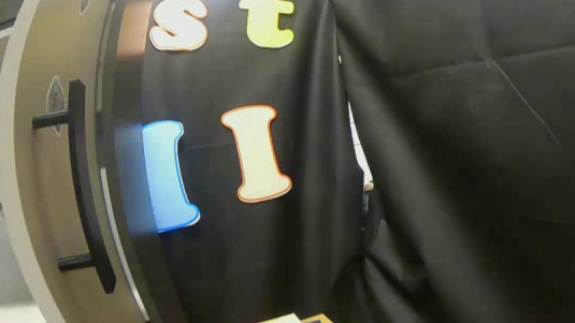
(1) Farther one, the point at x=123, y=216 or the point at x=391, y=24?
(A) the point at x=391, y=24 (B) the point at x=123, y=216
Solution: (A) the point at x=391, y=24
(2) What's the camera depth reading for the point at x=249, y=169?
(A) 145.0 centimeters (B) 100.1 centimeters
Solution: (B) 100.1 centimeters
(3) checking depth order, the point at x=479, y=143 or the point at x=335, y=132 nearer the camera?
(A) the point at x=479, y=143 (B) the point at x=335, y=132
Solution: (A) the point at x=479, y=143
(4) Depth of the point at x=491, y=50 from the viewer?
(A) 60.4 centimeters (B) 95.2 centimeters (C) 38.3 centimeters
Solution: (A) 60.4 centimeters
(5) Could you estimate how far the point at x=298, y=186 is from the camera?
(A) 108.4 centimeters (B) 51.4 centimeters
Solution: (A) 108.4 centimeters
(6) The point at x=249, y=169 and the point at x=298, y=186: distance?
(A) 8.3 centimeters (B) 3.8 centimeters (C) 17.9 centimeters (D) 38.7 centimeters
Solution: (C) 17.9 centimeters
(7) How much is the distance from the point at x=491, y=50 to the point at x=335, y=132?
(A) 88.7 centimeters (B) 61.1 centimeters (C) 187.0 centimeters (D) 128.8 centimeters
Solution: (B) 61.1 centimeters
